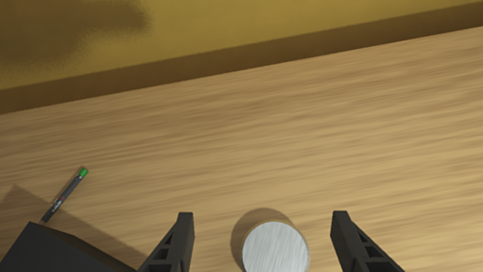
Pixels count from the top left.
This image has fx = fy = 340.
### Would a 0.3 meters advance of the TCP along its approach vector fall short of the can located at column 275, row 248? Yes or no?
No

### Horizontal alignment with the pencil located at column 63, row 196 requires moving which way, left or right?
The side of the gripper that the pencil located at column 63, row 196 is on is the left.

### Relative to the TCP, is the spot at pixel column 404, row 138 off to the right? Yes or no?
Yes

### Shift the hand to face the can located at column 275, row 248: how much over and up or down?
You point straight at the can located at column 275, row 248 after moving 0.03 meters to the right and 0.19 meters down.

### Relative to my gripper, is the spot at pixel column 436, row 180 on the left or the right?
The lateral correction needed for the spot at pixel column 436, row 180 is to the right.

### Determine the left-right offset of the spot at pixel column 438, row 176 from the fingertips.
The arm's lateral step to align the jaws with the spot at pixel column 438, row 176 is 0.26 meters to the right.

